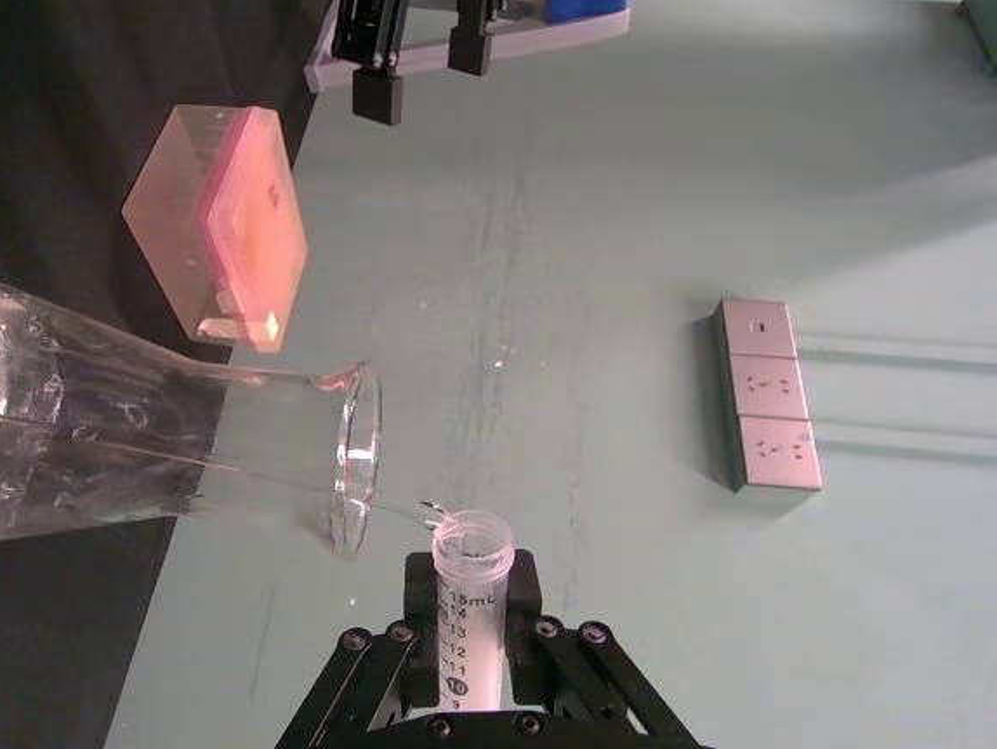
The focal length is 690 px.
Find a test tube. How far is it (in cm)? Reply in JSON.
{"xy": [473, 541], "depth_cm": 14.9}
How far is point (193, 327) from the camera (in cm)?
39.4
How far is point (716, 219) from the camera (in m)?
1.01
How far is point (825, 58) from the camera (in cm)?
121.2
